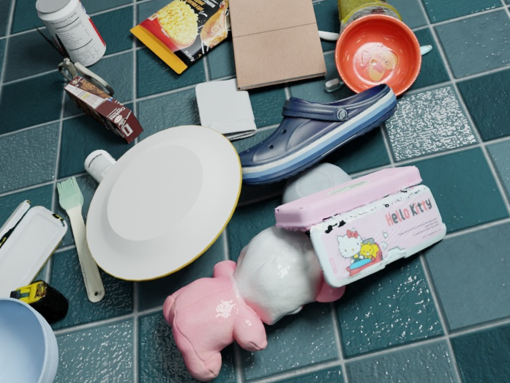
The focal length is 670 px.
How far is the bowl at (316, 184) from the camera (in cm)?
91.0
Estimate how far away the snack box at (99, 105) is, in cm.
107.4
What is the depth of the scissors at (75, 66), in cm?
109.2
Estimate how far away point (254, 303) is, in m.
0.772
